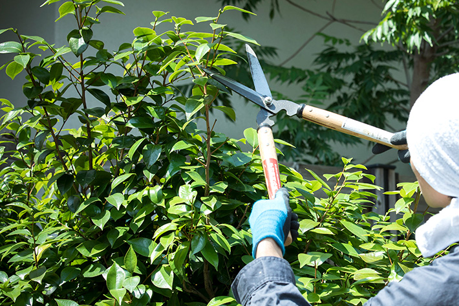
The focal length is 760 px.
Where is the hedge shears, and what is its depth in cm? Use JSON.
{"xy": [291, 110], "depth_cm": 184.7}
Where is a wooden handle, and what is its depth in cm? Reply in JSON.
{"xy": [270, 165], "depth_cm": 167.0}
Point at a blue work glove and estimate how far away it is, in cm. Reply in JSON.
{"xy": [273, 220], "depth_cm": 150.3}
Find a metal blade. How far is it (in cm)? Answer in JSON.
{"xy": [241, 90], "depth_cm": 178.8}
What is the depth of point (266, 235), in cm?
146.8
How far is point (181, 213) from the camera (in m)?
1.615
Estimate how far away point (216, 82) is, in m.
1.702
